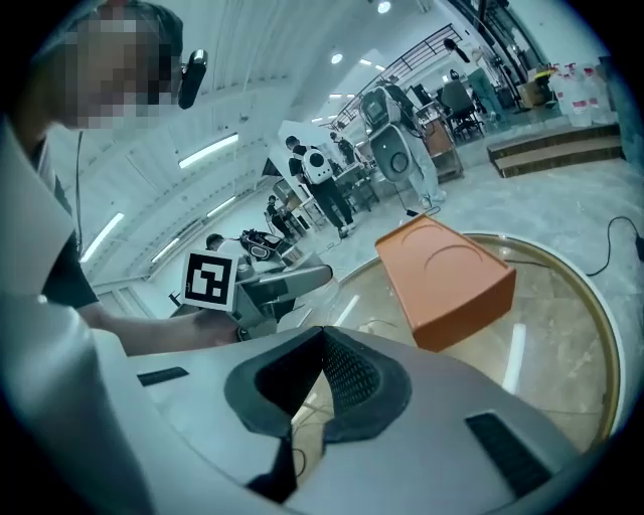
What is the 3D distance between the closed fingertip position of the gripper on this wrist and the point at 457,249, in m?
0.23

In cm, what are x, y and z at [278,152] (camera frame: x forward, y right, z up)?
(337.4, -112.1, 254.5)

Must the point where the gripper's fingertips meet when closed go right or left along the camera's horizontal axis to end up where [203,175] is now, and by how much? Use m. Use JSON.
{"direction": "left", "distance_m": 2.658}

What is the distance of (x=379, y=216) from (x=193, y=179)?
152.12 inches

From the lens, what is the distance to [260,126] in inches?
105.07

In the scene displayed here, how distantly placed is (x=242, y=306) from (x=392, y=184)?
110.13 inches

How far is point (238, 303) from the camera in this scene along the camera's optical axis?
141 mm

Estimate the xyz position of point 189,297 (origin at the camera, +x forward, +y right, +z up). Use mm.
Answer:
(120, -132, -45)

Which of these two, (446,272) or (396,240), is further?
(396,240)

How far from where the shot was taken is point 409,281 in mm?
207

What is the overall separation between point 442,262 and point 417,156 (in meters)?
1.43

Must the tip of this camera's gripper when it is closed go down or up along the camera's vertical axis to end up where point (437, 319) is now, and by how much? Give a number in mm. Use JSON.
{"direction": "down", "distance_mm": 22}

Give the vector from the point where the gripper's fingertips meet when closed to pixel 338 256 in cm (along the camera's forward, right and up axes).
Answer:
(165.9, 19.7, -0.1)

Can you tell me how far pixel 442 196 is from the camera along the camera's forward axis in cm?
121.7

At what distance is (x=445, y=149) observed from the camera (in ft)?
4.05

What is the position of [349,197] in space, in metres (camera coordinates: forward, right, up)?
(2.949, 0.553, 1.111)

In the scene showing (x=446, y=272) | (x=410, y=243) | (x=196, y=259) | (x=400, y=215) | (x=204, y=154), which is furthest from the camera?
(x=204, y=154)

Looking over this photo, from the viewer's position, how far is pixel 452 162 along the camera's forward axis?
1379mm

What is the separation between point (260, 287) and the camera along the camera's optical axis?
157mm

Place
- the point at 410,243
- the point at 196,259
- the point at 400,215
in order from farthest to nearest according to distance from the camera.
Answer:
1. the point at 400,215
2. the point at 410,243
3. the point at 196,259

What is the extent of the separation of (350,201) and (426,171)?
1923mm

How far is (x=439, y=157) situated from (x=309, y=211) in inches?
113.50

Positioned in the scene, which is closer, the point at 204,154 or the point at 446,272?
the point at 446,272

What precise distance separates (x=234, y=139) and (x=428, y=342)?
3470 millimetres

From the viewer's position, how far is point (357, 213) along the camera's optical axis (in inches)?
109.77

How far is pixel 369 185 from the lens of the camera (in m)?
2.48
